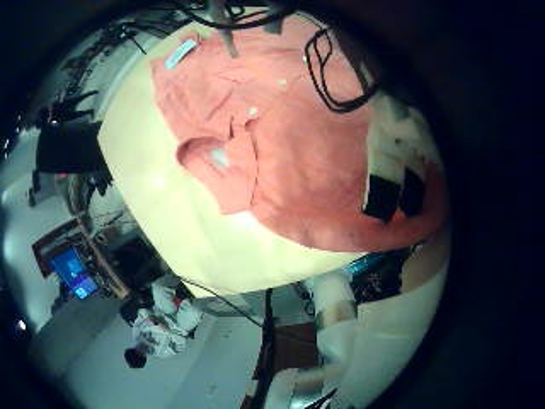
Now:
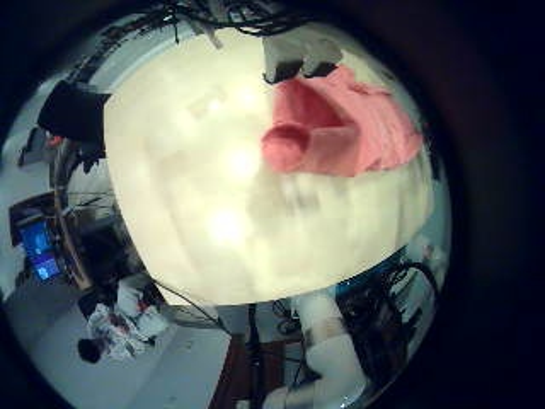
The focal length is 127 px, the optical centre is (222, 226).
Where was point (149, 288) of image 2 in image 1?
[183, 286]
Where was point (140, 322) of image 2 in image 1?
[178, 318]
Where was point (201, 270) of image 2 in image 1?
[216, 264]
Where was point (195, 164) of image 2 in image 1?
[187, 176]
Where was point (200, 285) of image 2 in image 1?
[218, 277]
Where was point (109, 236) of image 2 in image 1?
[140, 246]
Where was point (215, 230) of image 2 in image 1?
[218, 229]
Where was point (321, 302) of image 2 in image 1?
[333, 285]
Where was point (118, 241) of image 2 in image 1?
[148, 248]
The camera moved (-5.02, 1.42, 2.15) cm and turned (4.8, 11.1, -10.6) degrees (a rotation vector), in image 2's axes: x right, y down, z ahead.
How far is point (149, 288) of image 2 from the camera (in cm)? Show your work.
Match in image 1: (183, 286)
Lens distortion: too large to triangulate
Depth ≈ 118.7 cm
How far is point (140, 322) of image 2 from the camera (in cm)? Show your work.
Match in image 1: (178, 318)
Lens distortion: too large to triangulate
Depth ≈ 79.8 cm
